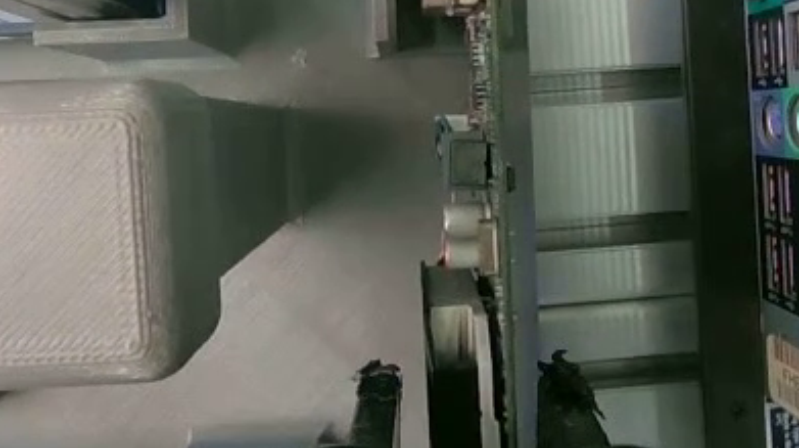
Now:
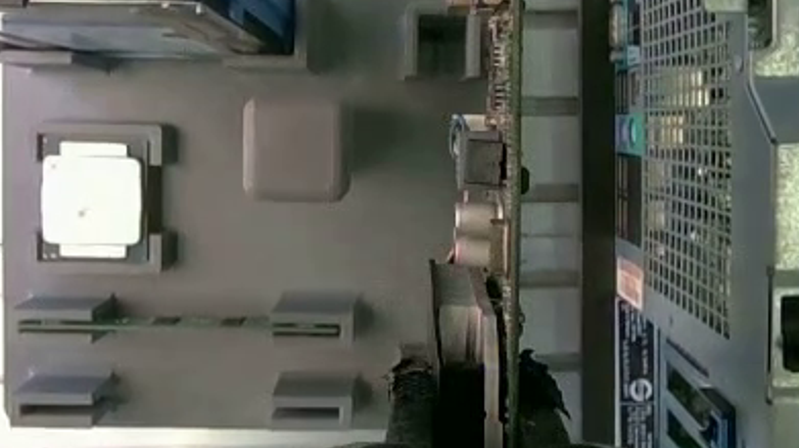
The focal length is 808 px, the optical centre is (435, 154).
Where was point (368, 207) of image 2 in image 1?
[333, 276]
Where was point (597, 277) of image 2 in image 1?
[728, 367]
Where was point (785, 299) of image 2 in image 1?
out of view
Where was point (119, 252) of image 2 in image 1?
out of view
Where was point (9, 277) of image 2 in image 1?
out of view
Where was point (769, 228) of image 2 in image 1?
out of view
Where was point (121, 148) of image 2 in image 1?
out of view
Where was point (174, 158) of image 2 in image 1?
out of view
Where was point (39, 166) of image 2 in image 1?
out of view
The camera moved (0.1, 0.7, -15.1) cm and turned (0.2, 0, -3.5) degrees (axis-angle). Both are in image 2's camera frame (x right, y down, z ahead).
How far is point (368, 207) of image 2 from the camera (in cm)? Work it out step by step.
In image 1: (333, 276)
Lens distortion: small
With the camera's turn undone = (333, 276) rotated by (-0.2, 0, 3.5) degrees = (326, 272)
Parallax in y = 272 - 207 = 65 px
Pixels from centre = 272 - 154 = 118 px
Depth = (focal length * move down - pixels from centre * move ahead) / parallax = (808 * 0.7 - 118 * (-15.1)) / 65 = (565.6 - (-1781.8)) / 65 = 2347.4 / 65 = 36.1 cm
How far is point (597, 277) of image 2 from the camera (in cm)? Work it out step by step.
In image 1: (728, 367)
Lens distortion: small
With the camera's turn undone = (728, 367) rotated by (-0.2, 0, 3.5) degrees = (715, 388)
Parallax in x = 715 - 597 = 118 px
Pixels from centre = 715 - 435 = 280 px
Depth = (focal length * move right - pixels from centre * move ahead) / parallax = (808 * 0.1 - 280 * (-15.1)) / 118 = (80.8 - (-4228)) / 118 = 4308.8 / 118 = 36.5 cm
